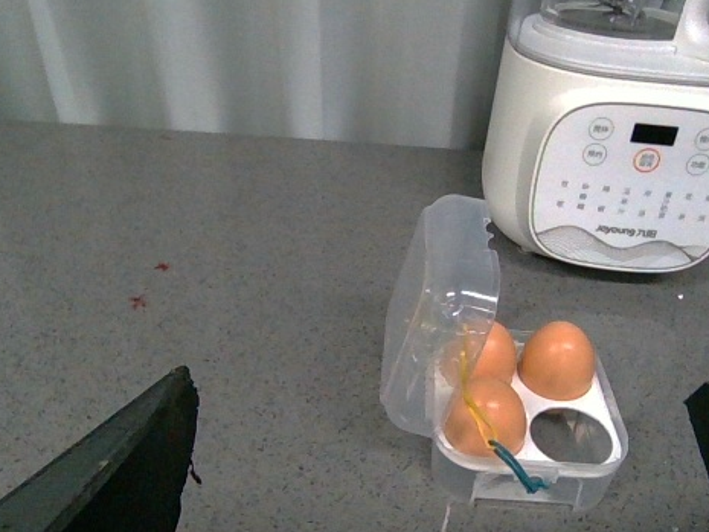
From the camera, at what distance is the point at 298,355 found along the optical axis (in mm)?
406

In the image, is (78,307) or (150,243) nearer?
(78,307)

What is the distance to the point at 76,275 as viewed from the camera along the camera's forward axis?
48.5 cm

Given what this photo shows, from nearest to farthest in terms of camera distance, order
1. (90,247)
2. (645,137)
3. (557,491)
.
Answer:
(557,491) < (645,137) < (90,247)

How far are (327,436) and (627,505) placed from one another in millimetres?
165

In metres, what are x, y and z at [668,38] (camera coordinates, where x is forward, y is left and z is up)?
(0.435, -0.233, 0.169)

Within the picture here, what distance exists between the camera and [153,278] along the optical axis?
1.583 ft

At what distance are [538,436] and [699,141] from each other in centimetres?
24.5

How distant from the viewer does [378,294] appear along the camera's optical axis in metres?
0.471

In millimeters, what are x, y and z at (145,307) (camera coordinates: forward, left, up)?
(451, 151, -30)

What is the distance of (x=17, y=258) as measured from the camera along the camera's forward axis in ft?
1.656

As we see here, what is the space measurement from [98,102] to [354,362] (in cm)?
52.6

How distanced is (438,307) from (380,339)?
0.504ft

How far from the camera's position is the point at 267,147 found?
0.741 meters

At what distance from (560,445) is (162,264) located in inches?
13.25

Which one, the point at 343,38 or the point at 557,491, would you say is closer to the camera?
the point at 557,491

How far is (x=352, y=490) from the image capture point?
1.038 ft

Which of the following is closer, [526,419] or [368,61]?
[526,419]

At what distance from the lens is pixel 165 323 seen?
43.3 cm

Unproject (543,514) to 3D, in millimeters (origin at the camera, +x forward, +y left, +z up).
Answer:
(305, -96, -127)

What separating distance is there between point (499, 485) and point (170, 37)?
23.66 inches

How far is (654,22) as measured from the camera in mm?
462

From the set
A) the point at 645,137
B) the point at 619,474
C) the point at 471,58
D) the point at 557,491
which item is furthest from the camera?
the point at 471,58
